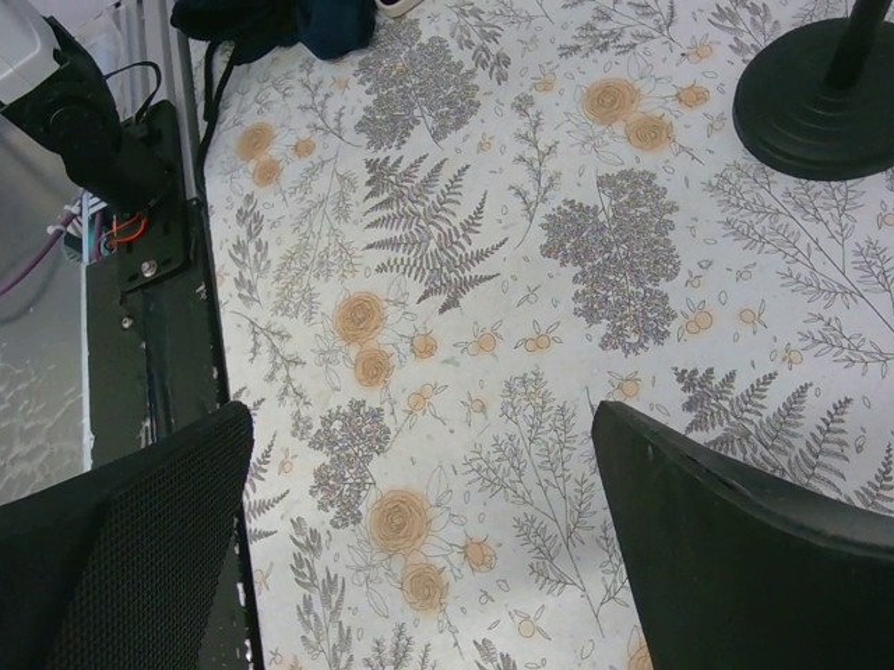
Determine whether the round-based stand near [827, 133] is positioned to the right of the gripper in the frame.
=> Yep.
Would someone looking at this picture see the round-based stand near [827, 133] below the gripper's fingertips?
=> Nope.
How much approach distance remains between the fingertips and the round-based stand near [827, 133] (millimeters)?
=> 244 millimeters forward.
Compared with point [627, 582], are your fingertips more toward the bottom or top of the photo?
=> Top.
